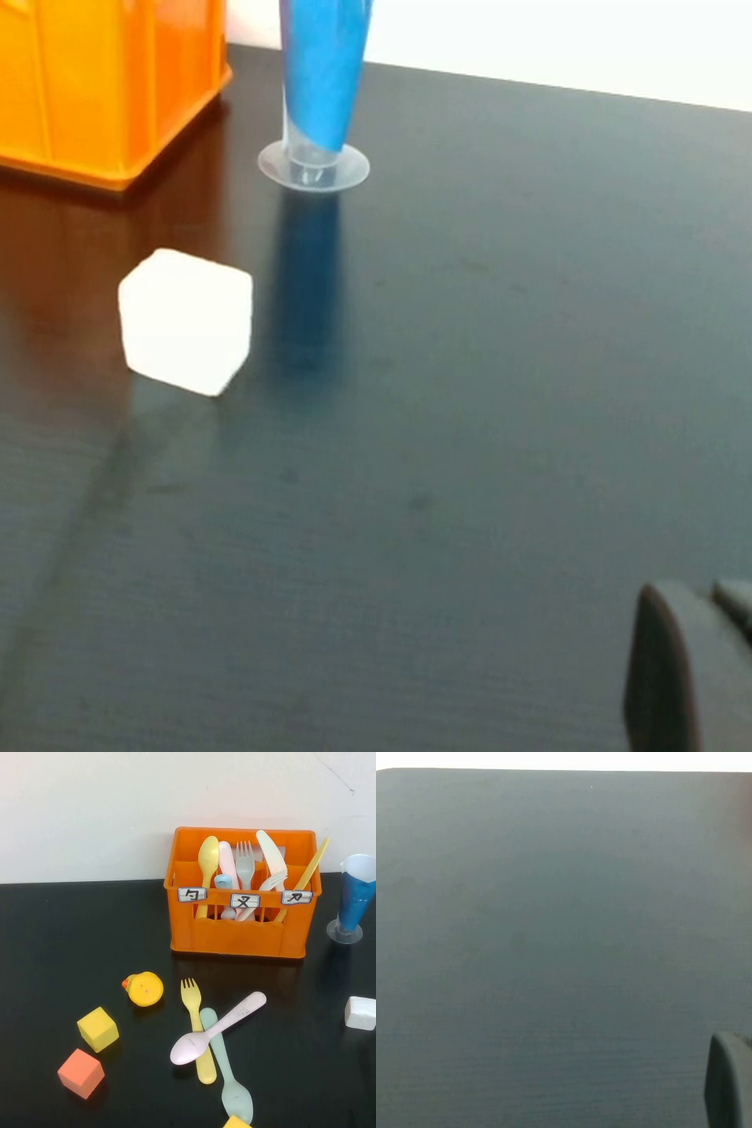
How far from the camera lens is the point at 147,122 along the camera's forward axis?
429 millimetres

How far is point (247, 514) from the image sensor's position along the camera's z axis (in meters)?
0.290

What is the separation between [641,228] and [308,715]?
1.017ft

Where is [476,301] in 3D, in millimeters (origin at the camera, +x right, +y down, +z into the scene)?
(42, -31, 399)

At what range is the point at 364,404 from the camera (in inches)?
13.31

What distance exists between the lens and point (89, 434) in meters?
0.308

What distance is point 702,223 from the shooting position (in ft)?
1.566

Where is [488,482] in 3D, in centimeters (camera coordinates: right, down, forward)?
(3.7, 3.5, 31.6)

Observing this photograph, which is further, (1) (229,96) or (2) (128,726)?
(1) (229,96)

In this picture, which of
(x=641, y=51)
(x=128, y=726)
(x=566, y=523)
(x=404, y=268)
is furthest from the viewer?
(x=641, y=51)

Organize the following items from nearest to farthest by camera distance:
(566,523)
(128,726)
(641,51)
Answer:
(128,726) → (566,523) → (641,51)

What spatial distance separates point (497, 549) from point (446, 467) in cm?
3.6

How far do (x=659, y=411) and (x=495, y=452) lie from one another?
0.070 metres

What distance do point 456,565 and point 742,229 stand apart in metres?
0.277

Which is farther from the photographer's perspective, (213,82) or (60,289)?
(213,82)

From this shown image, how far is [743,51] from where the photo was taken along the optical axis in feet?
1.907

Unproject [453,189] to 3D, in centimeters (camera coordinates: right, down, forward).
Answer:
(3.8, -9.2, 47.4)

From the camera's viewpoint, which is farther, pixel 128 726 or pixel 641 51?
pixel 641 51

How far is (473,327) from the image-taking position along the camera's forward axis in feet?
1.257

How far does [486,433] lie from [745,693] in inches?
9.63

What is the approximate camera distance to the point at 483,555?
29.0 cm

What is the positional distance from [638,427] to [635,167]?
8.66 inches

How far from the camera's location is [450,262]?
42.0 cm
